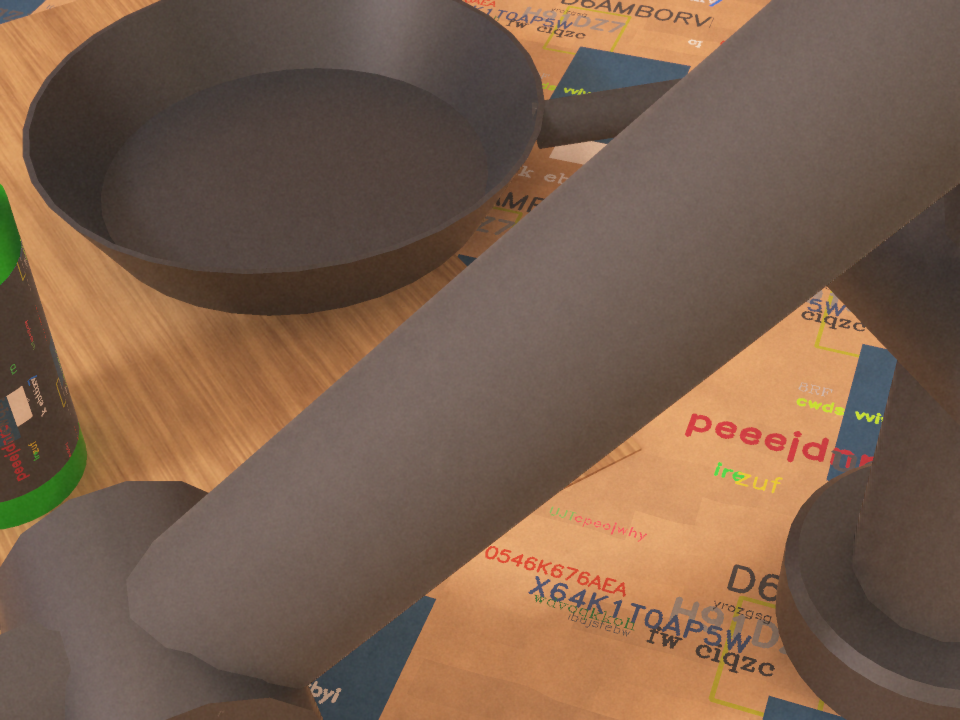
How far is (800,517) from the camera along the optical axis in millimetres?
509

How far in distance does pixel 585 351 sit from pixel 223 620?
0.127 m

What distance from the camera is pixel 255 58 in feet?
2.518

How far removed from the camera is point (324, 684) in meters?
0.505

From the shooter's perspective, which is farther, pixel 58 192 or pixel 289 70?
pixel 289 70

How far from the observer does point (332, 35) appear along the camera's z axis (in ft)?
2.516

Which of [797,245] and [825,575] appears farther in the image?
[825,575]

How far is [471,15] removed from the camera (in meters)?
0.732

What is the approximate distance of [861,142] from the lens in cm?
31.8

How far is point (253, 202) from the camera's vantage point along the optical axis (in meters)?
0.691

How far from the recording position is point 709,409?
595 mm

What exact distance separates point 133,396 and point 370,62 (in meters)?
0.250

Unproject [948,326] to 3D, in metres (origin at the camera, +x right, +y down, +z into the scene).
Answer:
(0.122, -0.009, 0.380)

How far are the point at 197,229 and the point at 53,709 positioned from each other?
0.321m

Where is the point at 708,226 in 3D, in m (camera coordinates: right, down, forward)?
(0.052, -0.030, 0.331)

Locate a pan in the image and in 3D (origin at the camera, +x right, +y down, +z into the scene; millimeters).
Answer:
[296,143], at (-91, -107, 724)

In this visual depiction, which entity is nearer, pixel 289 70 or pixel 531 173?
pixel 531 173

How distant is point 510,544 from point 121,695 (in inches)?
7.51
